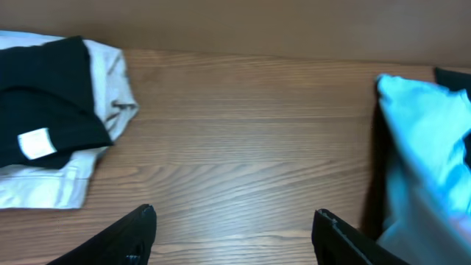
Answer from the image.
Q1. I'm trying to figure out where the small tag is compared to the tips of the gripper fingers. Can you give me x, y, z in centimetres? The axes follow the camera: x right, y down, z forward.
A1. (-23.3, -1.7, 18.2)

